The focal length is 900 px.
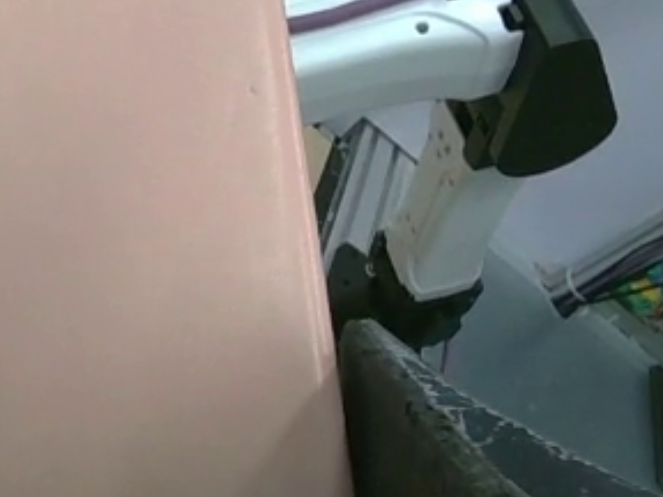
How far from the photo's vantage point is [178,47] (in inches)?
5.29

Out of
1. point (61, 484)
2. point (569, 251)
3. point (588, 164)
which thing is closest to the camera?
point (61, 484)

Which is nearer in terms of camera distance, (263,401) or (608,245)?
(263,401)

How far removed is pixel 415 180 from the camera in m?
0.60

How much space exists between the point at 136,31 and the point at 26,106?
0.068ft

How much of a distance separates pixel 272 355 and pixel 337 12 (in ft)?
0.99

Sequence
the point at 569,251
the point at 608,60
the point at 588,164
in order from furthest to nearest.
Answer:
the point at 569,251 > the point at 588,164 > the point at 608,60

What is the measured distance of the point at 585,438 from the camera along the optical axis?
0.96 m

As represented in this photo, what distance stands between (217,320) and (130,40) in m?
0.05

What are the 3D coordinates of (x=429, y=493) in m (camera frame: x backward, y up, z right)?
(-0.107, -0.028, 0.011)

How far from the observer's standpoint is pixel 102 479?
0.399 feet

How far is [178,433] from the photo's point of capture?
122 mm

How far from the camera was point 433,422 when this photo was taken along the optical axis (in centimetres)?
10.7

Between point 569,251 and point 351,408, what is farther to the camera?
point 569,251

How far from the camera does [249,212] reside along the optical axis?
12.8 centimetres

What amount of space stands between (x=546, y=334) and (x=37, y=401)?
93.3 cm

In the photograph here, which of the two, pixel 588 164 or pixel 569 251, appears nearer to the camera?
pixel 588 164

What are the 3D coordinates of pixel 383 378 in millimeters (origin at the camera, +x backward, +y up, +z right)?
(-127, -18, 7)

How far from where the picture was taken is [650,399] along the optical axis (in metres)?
1.08

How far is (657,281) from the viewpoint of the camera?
116.4 cm

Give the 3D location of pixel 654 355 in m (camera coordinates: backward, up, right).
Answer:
(-1.139, -0.124, 0.375)
